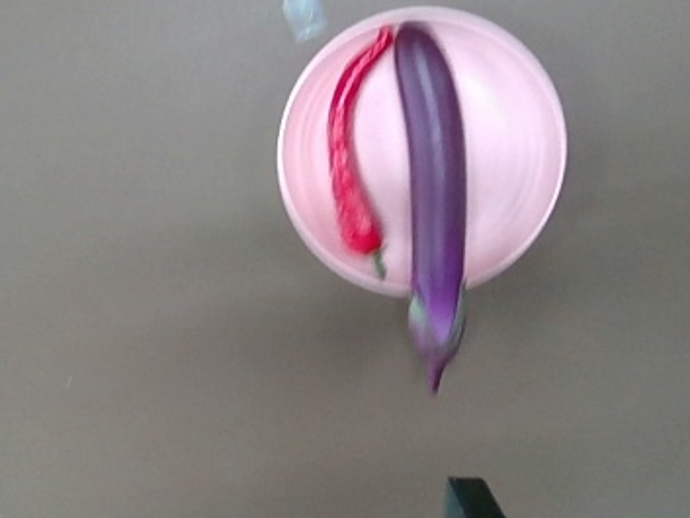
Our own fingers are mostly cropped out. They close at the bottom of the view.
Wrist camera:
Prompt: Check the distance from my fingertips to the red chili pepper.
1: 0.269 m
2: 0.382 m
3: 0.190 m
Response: 2

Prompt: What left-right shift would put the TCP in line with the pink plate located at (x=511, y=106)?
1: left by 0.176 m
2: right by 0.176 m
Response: 2

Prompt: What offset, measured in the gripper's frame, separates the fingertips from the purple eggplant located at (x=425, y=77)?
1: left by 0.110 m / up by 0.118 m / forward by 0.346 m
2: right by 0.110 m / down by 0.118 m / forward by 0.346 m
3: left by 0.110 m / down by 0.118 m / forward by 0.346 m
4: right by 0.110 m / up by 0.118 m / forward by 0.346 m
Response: 4

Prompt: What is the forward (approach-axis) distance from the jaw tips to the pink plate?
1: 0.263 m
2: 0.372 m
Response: 2

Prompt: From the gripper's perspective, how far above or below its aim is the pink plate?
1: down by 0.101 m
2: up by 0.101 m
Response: 2

